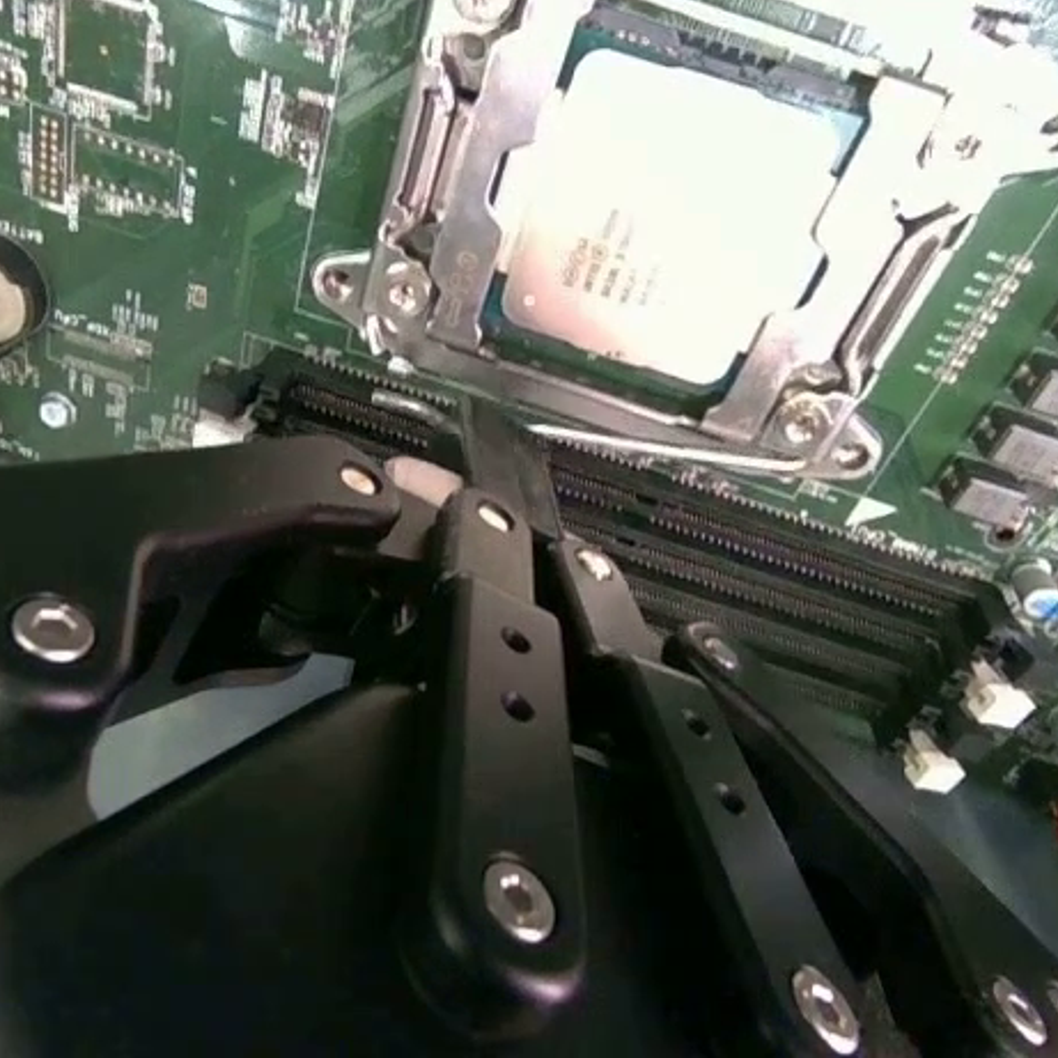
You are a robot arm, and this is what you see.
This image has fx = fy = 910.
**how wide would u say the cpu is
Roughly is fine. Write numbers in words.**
five centimetres

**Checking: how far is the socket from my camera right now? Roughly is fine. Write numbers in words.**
fifteen centimetres

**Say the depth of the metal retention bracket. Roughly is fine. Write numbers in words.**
fourteen centimetres

